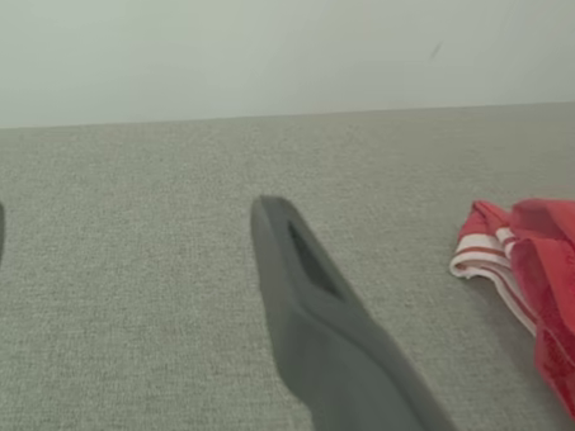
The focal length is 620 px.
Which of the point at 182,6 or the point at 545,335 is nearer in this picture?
the point at 545,335

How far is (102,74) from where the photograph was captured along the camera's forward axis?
25.21 inches

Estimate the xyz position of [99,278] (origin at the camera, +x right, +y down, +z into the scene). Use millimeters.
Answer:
(-93, 32, 303)

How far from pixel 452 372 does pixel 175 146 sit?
246 millimetres

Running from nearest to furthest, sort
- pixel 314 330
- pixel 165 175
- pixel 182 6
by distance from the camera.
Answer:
pixel 314 330, pixel 165 175, pixel 182 6

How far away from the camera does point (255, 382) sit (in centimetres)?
26.0

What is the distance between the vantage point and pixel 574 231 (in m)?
0.297

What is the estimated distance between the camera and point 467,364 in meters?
0.281

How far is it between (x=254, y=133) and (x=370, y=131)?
0.272 feet

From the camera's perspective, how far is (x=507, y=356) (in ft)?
0.938

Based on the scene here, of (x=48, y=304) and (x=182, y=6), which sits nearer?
(x=48, y=304)

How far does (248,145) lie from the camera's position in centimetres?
45.0

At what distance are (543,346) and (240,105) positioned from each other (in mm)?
475

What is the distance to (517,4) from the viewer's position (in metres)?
0.697

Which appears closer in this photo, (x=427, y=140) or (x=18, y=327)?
(x=18, y=327)

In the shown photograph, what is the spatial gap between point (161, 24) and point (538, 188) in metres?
0.394

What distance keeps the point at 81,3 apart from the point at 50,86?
98mm

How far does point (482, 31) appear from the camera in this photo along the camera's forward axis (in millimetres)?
705

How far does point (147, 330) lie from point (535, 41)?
1.945ft

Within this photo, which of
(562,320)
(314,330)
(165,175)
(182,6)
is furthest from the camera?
(182,6)

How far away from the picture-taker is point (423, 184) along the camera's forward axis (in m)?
0.405

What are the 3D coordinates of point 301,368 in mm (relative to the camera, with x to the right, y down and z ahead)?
(2, 22, 92)

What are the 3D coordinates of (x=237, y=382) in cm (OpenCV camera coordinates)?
(-2.0, 6.8, 25.9)
